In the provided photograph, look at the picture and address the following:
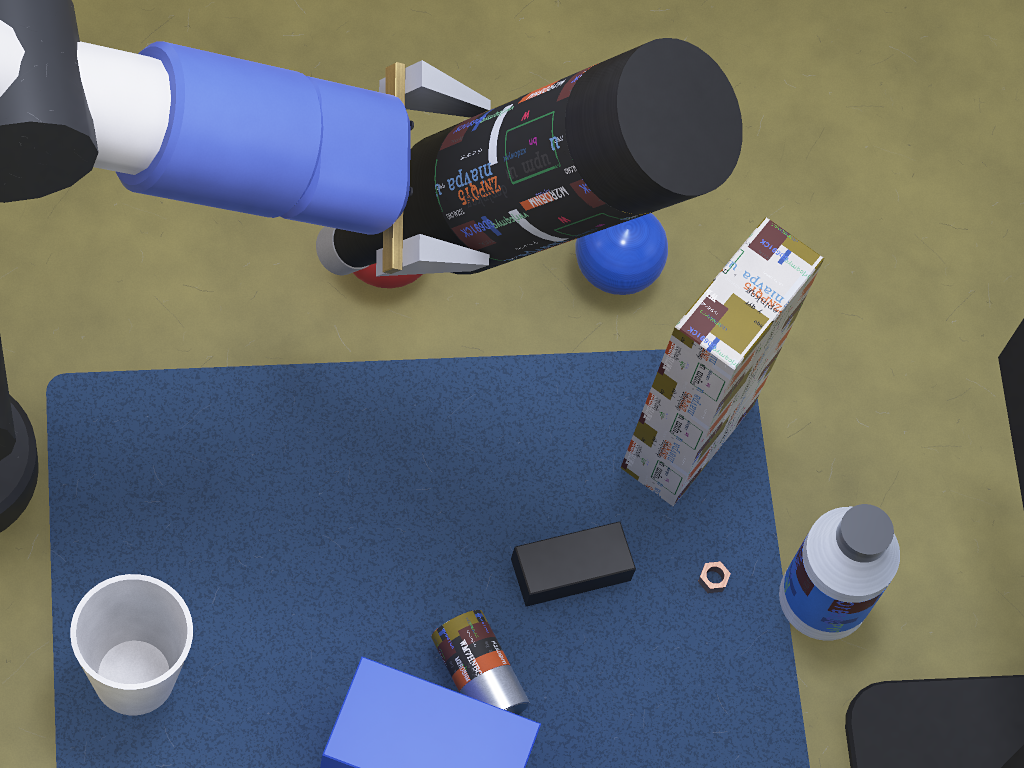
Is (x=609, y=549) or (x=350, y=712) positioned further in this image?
(x=609, y=549)

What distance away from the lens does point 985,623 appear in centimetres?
161.3

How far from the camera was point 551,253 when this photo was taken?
168.2 centimetres

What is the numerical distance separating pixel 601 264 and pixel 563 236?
0.300m

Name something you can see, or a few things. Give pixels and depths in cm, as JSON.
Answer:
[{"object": "cup", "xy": [132, 641], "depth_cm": 154.4}, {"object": "bottle", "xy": [840, 572], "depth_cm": 151.8}]

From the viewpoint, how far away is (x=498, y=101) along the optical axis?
172.3cm

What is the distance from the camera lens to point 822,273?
1.698m

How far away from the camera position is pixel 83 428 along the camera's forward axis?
1598 millimetres

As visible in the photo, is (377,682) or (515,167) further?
(377,682)

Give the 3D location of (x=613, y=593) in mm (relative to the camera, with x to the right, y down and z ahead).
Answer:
(60, 123, 1593)

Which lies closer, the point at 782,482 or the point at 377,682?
the point at 377,682

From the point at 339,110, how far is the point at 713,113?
0.181m

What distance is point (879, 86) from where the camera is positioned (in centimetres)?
175.9

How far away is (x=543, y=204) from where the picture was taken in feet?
4.300

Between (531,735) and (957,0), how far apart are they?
2.017 ft

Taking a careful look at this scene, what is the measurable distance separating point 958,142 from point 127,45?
535 millimetres

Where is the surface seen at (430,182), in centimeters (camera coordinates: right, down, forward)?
(-4.1, -10.2, 137.0)

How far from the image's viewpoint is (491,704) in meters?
1.524
